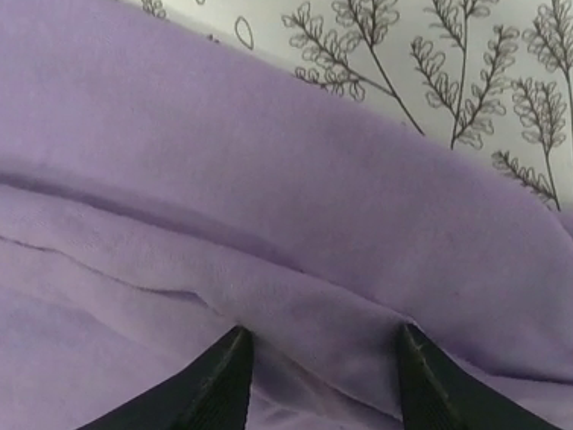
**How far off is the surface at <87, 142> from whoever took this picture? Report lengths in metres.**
0.149 metres.

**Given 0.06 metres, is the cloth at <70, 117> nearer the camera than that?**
no

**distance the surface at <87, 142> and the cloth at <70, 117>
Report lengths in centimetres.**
Somewhere around 0.7 centimetres.

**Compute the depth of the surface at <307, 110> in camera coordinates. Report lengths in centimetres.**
That's 13.7 centimetres.

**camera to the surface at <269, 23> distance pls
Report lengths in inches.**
Roughly 5.4 inches.

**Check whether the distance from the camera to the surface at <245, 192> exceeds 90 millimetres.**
yes

